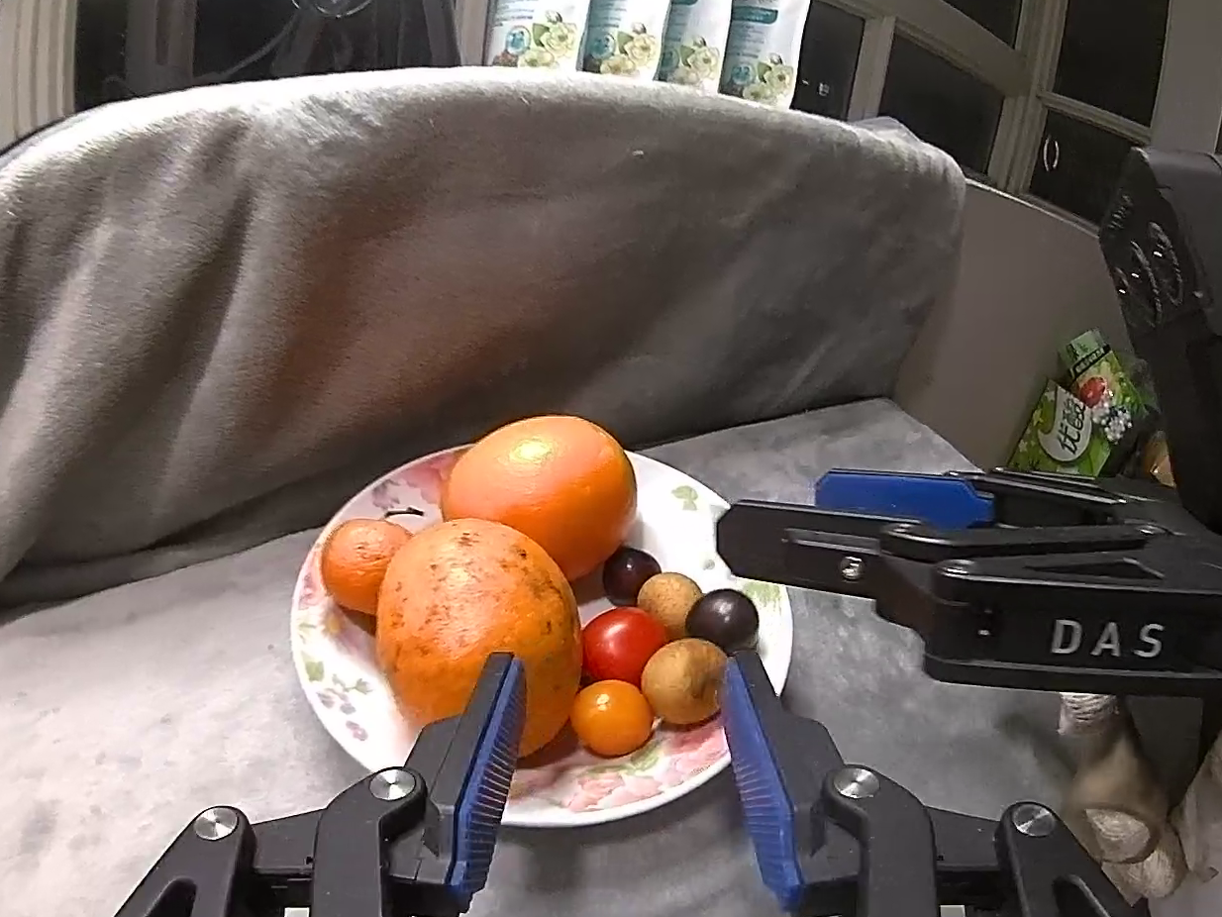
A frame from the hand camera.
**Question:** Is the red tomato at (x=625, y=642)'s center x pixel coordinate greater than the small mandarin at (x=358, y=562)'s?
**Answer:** yes

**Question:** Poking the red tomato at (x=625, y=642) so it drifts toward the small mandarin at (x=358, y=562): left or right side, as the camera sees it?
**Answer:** right

